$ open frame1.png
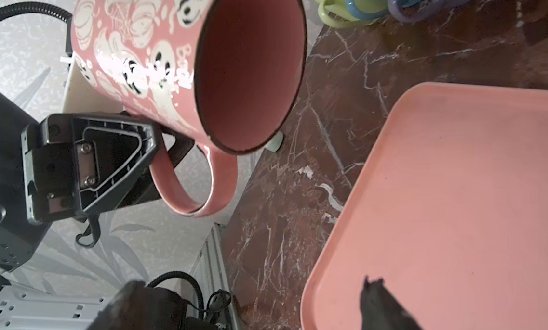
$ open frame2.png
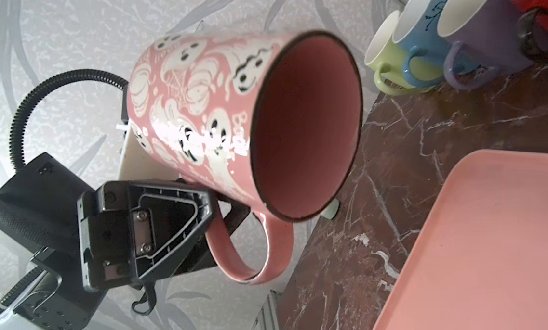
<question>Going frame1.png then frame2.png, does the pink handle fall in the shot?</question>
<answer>Yes.</answer>
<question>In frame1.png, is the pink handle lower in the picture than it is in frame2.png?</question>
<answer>No.</answer>
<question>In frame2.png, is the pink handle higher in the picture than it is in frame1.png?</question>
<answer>No.</answer>
